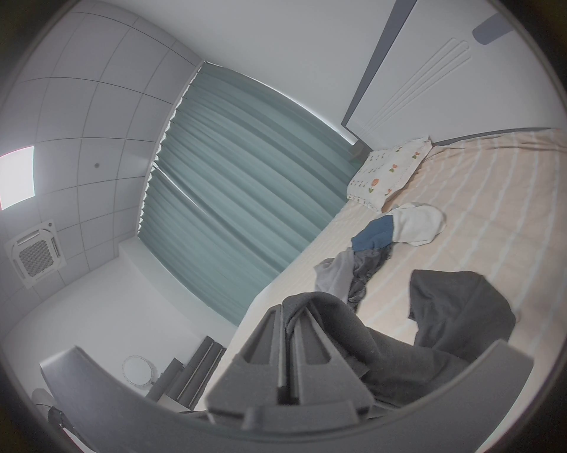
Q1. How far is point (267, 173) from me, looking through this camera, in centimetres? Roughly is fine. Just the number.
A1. 162

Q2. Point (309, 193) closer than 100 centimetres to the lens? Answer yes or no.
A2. No.

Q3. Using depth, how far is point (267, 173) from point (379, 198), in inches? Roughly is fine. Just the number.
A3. 49

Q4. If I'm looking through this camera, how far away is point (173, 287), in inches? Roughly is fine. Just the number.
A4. 92

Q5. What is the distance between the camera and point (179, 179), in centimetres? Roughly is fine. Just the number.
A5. 186

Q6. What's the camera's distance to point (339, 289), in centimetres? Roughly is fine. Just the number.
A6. 43

